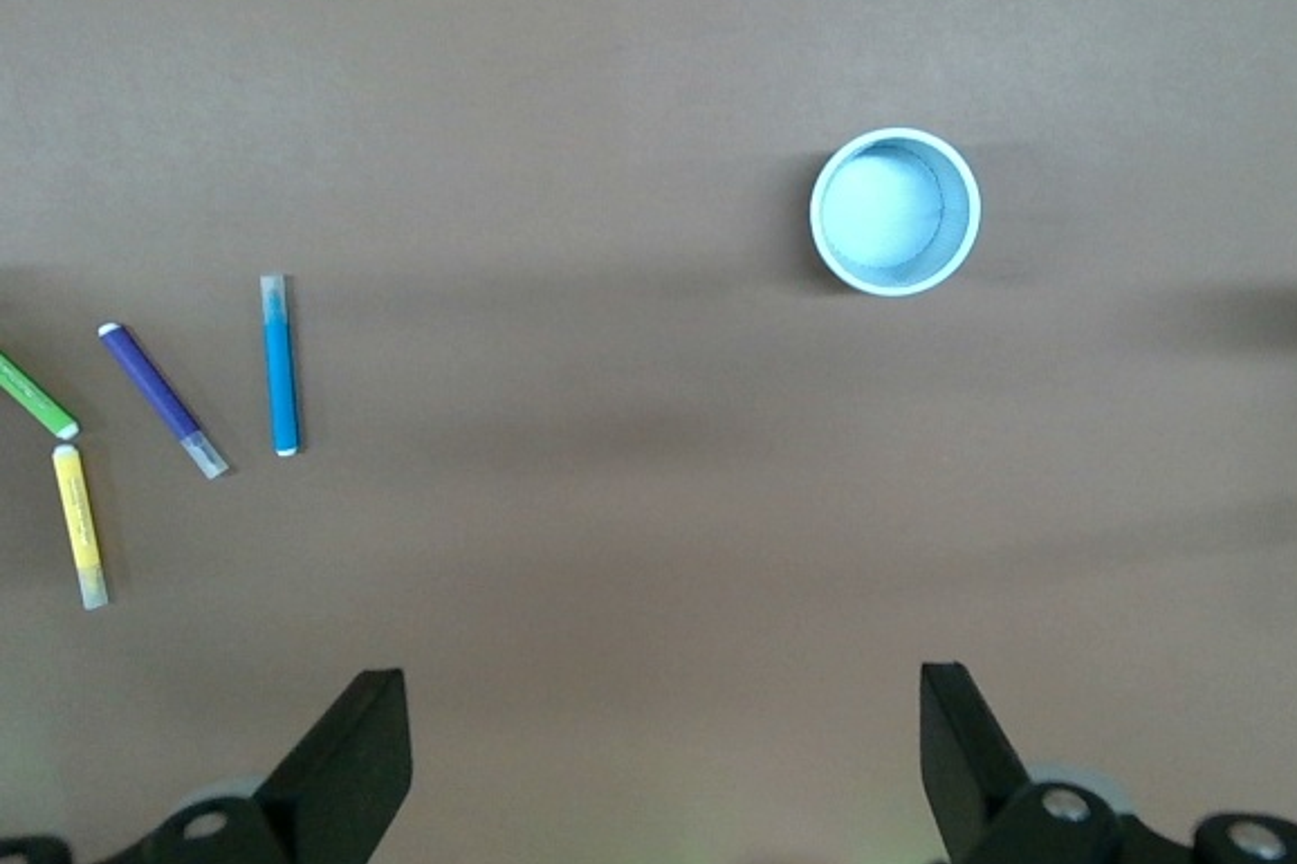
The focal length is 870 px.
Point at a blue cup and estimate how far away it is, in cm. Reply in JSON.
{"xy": [894, 214], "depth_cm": 55.7}
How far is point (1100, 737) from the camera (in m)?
0.633
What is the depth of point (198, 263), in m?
0.607
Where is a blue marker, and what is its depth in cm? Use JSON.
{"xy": [117, 337], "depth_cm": 61.3}
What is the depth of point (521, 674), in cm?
66.3
